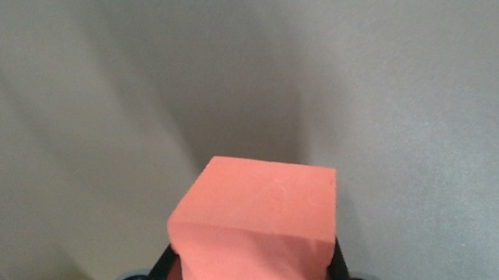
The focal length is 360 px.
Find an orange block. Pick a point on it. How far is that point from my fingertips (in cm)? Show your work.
Where the fingertips would meet: at (255, 264), depth: about 16.4 cm
Orange block: at (251, 228), depth: about 12.7 cm
Forward = object depth - fingertip depth = 12.7 - 16.4 = -3.7 cm
Right of the fingertips: about 0.1 cm
Down from the fingertips: about -2.7 cm
Straight-line distance = sqrt(forward^2 + right^2 + down^2) = sqrt((-3.7)^2 + 0.1^2 + (-2.7)^2) = 4.6 cm
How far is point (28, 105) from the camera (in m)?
0.254
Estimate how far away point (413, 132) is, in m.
0.214
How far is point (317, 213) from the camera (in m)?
0.141
